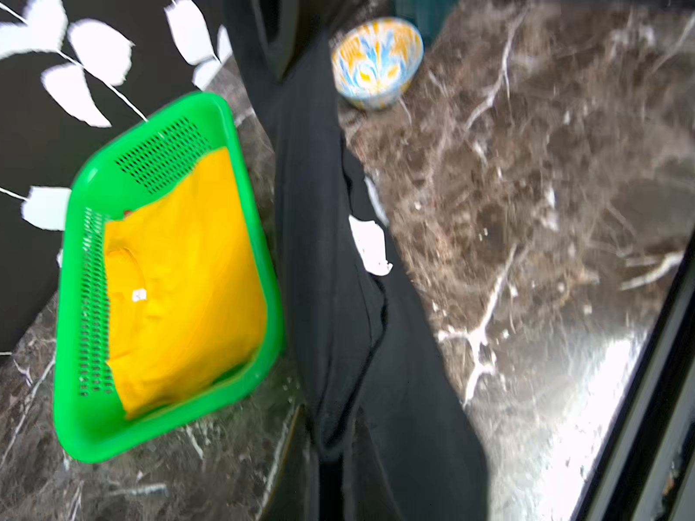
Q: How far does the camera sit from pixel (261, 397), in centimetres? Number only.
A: 33.5
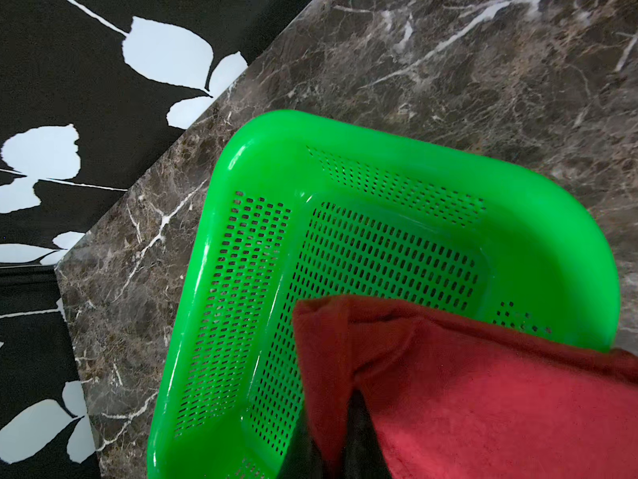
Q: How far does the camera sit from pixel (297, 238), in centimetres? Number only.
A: 28.8
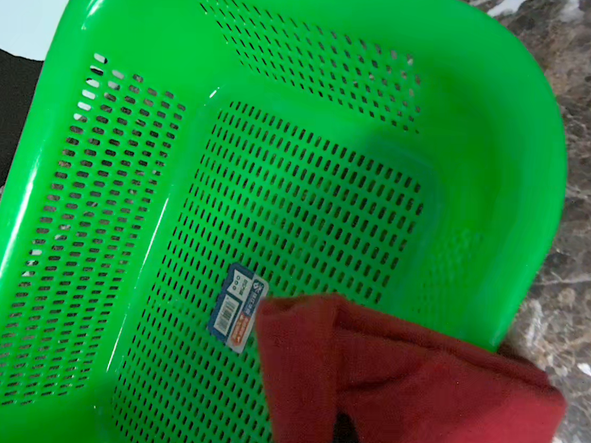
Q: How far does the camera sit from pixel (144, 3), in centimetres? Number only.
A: 19.9
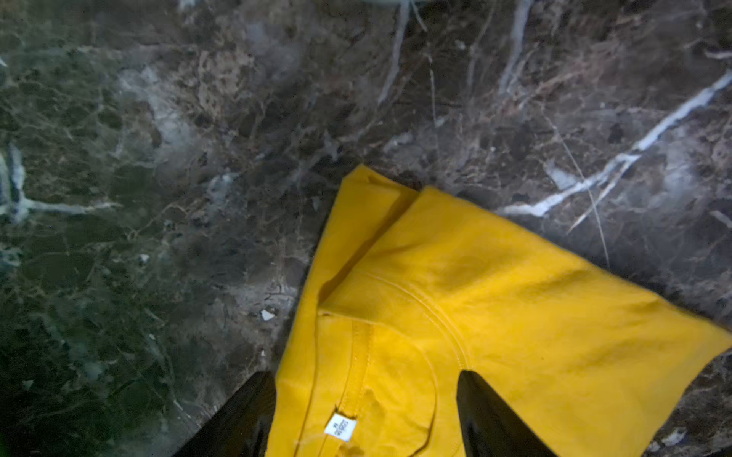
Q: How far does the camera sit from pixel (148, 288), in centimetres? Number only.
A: 13.9
